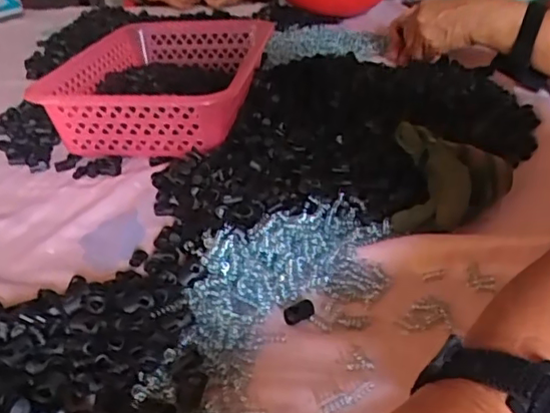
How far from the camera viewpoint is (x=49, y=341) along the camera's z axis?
0.365m

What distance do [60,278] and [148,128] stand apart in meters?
0.182

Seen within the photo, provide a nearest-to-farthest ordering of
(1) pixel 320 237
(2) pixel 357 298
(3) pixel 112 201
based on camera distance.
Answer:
(2) pixel 357 298 → (1) pixel 320 237 → (3) pixel 112 201

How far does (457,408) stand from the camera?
0.221 meters

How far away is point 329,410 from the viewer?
1.076 ft

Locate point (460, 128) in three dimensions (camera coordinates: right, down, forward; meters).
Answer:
(0.188, -0.079, 0.582)

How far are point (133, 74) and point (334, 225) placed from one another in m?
0.359

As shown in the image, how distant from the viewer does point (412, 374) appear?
34.8 centimetres

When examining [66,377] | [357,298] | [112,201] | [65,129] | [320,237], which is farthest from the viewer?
[65,129]

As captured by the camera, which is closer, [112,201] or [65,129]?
[112,201]

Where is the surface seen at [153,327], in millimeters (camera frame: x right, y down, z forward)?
(-75, 74, 365)

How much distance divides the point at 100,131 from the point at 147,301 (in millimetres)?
255

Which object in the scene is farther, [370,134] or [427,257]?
[370,134]

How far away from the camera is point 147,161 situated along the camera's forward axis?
1.973ft

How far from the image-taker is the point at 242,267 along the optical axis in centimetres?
41.9

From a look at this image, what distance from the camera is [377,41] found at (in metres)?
0.889

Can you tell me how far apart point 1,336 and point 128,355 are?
0.074 metres

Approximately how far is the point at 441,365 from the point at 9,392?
0.231 m

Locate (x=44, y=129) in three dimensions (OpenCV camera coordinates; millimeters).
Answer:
(-255, -85, 657)

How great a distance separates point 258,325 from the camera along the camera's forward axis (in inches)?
15.26

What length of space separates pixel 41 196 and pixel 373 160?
12.26 inches

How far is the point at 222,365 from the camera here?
354 millimetres
